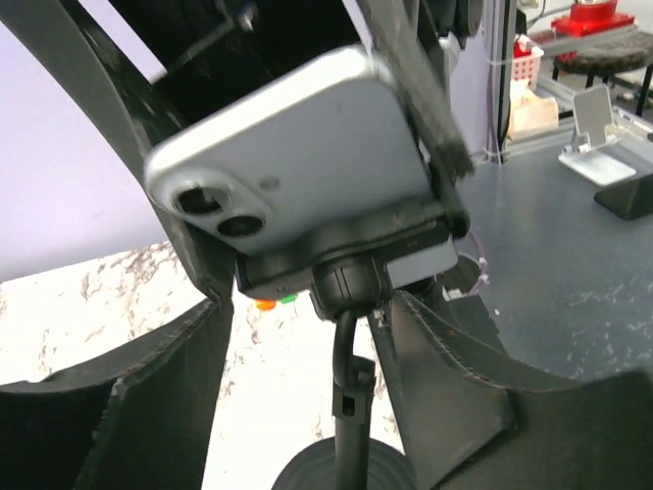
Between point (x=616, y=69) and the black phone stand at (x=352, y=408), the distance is 1695 mm.
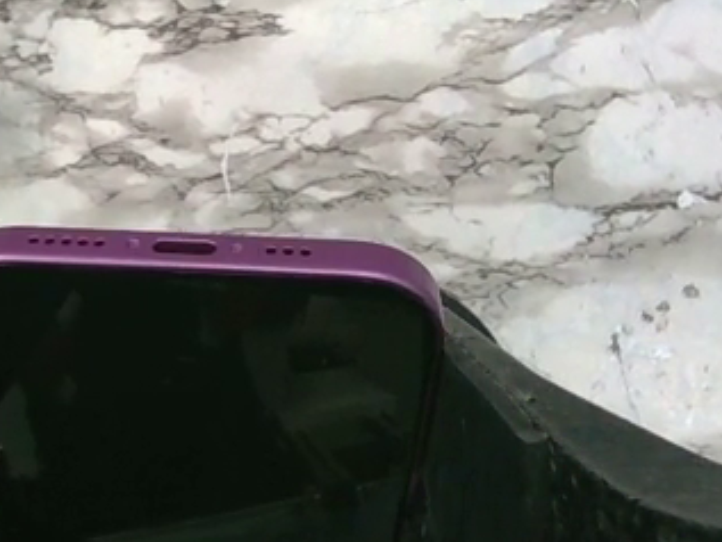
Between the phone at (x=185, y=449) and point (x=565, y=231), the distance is 274 mm.
